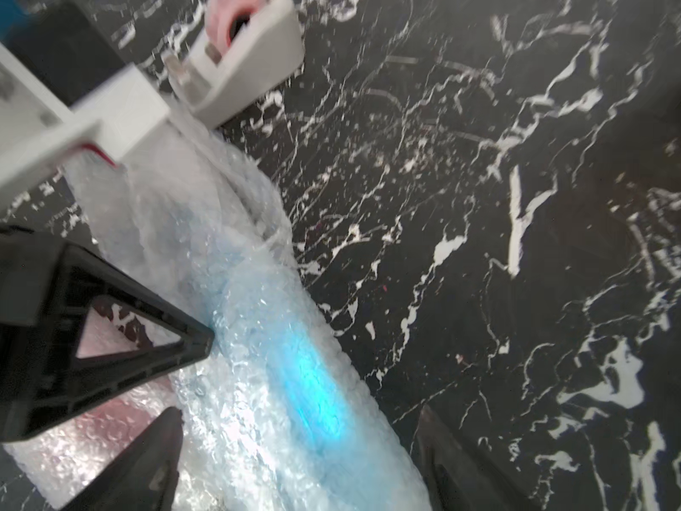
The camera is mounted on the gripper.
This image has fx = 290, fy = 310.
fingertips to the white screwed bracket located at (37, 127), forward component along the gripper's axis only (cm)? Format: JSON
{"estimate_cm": 5.3}
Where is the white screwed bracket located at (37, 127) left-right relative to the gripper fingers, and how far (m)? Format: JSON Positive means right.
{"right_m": -0.100}
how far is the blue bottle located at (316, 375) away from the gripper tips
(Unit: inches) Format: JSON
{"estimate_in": 2.3}
